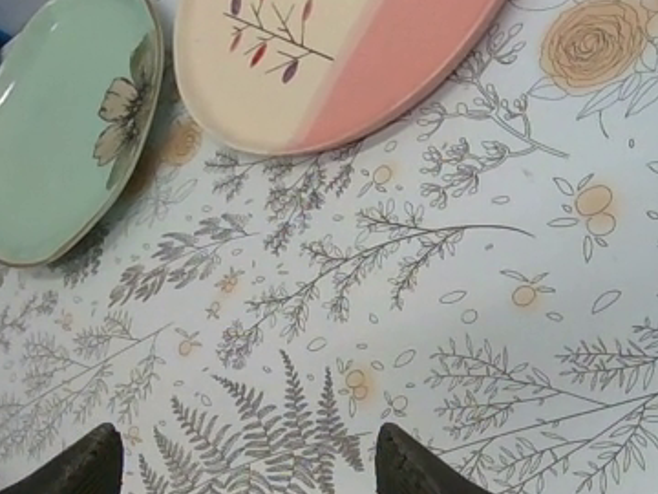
If the yellow flower at pixel [594, 42] is the target, which direction of camera turn would worsen the aim, left or right?
left
Which side of the image centre has room free of the teal plate at pixel [63, 128], right or left?
right
